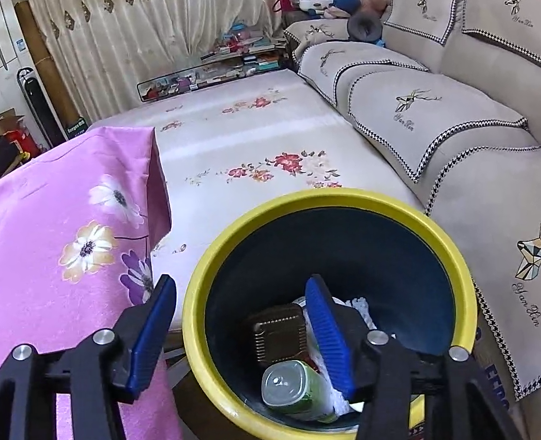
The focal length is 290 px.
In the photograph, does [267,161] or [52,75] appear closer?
[267,161]

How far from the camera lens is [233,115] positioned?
159.8 cm

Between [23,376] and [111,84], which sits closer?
[23,376]

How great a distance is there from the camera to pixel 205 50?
7.560ft

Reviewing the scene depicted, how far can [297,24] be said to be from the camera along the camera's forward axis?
166.7cm

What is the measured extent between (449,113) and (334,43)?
1069mm

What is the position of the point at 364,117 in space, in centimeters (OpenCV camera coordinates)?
(39.0, -40.9, 107.5)

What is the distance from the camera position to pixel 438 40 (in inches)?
43.90

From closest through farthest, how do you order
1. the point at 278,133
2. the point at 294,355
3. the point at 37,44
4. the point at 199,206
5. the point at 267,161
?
the point at 294,355
the point at 199,206
the point at 267,161
the point at 278,133
the point at 37,44

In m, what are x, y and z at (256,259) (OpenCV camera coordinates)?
(-0.013, 0.040, 0.290)

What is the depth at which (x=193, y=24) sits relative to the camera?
2.137 m

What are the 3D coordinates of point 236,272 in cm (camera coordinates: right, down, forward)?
(-3.2, 5.1, 27.5)

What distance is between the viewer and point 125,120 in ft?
6.441

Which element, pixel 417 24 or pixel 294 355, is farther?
pixel 417 24

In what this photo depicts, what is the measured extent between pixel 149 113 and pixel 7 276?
6.702 ft

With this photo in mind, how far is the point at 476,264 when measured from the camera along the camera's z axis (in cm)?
57.0

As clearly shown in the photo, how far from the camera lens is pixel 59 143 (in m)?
1.925

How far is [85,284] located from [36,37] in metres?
2.981

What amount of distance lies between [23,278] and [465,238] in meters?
0.838

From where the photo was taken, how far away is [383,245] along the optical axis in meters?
0.281

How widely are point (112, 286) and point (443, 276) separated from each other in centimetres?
26.9

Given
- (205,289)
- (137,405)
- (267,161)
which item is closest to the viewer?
(137,405)

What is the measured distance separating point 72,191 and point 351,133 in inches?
48.26
